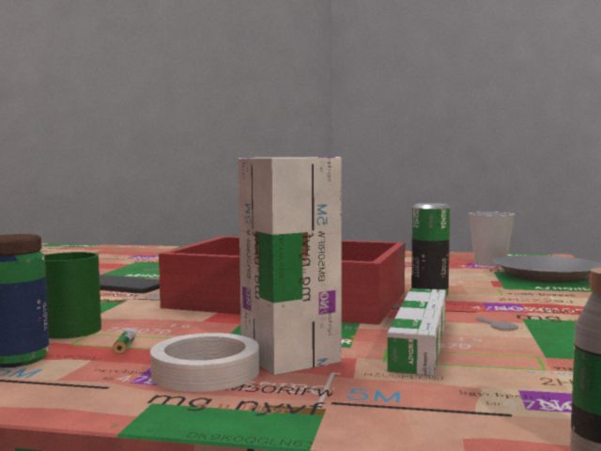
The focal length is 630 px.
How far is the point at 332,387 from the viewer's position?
0.553m

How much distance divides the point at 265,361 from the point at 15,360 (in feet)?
0.792

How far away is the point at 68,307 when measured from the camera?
0.708m

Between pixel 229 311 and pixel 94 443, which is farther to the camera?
pixel 229 311

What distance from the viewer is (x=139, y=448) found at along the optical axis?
458 mm

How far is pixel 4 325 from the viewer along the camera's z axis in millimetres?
602

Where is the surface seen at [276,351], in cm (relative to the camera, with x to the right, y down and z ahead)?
(-2.2, 11.7, 58.3)

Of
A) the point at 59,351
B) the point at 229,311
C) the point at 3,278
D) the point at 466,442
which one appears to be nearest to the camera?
the point at 466,442

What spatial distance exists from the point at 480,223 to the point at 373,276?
47.5 cm

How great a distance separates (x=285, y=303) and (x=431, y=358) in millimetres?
144

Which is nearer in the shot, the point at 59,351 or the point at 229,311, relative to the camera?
the point at 59,351

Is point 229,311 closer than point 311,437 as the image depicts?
No

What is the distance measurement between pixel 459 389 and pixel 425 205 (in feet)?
1.260

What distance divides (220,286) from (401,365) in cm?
31.3

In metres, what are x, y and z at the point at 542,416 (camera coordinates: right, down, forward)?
(0.187, 0.148, 0.488)

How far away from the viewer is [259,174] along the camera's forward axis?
0.586 m

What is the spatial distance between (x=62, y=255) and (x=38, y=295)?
0.150 m

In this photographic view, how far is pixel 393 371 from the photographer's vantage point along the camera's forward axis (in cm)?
59.0

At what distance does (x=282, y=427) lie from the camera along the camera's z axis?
472mm

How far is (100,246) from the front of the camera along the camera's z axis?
1.476 m

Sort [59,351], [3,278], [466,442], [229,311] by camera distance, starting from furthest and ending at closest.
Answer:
[229,311] > [59,351] > [3,278] > [466,442]

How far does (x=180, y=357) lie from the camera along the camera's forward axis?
0.619 meters

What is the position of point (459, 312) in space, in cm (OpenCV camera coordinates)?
(20.7, 11.3, 82.1)
